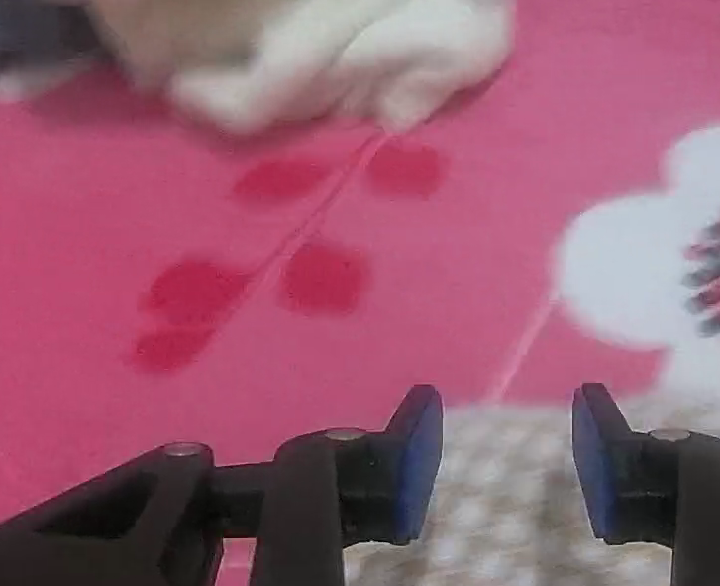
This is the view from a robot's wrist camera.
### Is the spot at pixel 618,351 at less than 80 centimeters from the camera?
Yes

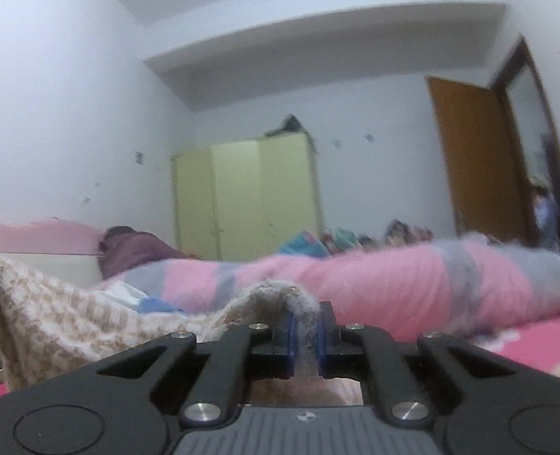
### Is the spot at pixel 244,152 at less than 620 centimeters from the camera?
Yes

